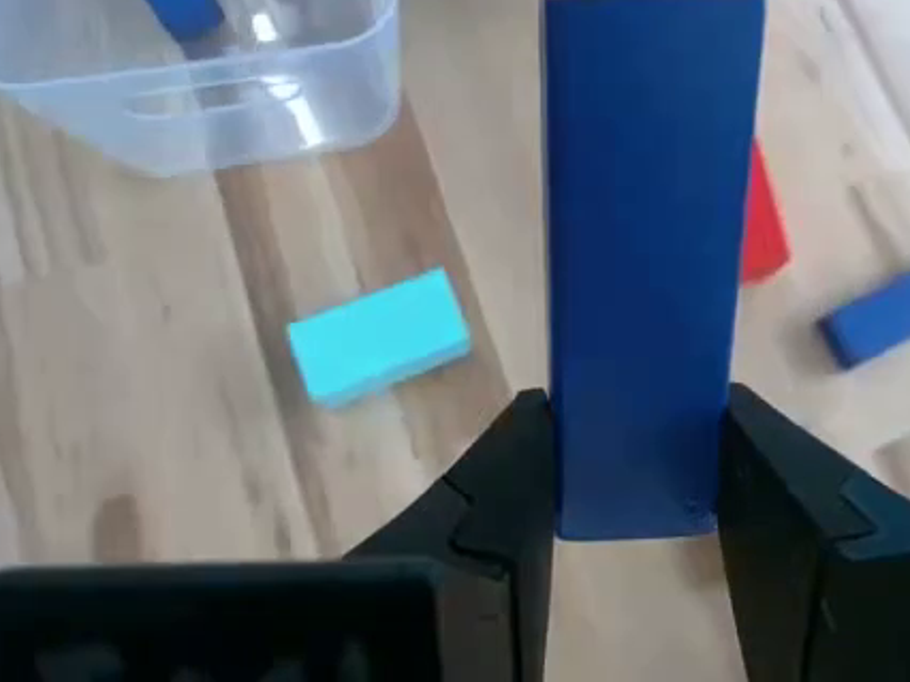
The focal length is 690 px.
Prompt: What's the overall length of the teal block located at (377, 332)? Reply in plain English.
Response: That's around 0.061 meters.

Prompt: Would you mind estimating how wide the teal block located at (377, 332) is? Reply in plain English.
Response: Around 0.035 meters, I'd say.

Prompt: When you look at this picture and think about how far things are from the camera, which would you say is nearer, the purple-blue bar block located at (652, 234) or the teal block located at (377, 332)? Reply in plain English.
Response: The purple-blue bar block, I think.

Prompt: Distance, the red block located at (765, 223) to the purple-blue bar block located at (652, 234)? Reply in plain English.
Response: About 0.208 meters.

